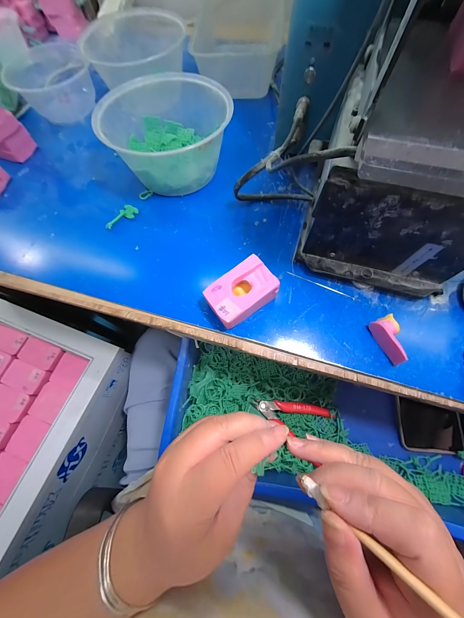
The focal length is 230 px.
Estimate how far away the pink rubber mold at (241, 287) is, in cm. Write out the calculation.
Opposite edges: (214, 312), (270, 271)
Actual size ≈ 7.6 cm
Size in the image = √((270 - 214)² + (312 - 271)²) = 69 px
Distance from the camera = focal length · actual size / size in the image = 230 · 7.6 / 69 = 25.3 cm
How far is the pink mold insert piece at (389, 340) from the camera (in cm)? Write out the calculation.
Opposite edges: (378, 318), (404, 362)
Actual size ≈ 5.0 cm
Size in the image = √((404 - 378)² + (362 - 318)²) = 51 px
Distance from the camera = focal length · actual size / size in the image = 230 · 5.0 / 51 = 22.5 cm
